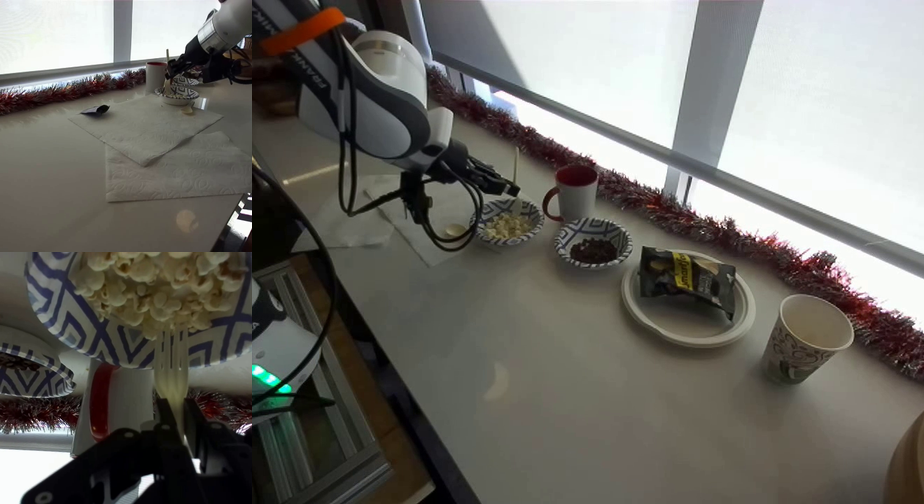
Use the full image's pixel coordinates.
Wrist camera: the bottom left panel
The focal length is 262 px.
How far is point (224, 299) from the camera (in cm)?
16.6
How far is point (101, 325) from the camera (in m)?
0.199
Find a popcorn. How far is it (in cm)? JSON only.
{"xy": [146, 291], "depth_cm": 17.1}
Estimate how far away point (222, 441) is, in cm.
10.9
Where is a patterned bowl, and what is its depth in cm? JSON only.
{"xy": [111, 337], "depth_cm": 20.6}
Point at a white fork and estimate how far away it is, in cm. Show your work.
Pixel: (172, 380)
Edges: (154, 387), (188, 387)
Size in the image = 188 - 154 = 34 px
Physical size: about 2.2 cm
Distance from the camera = focal length * physical size / size in the image = 262 * 2.2 / 34 = 17.0 cm
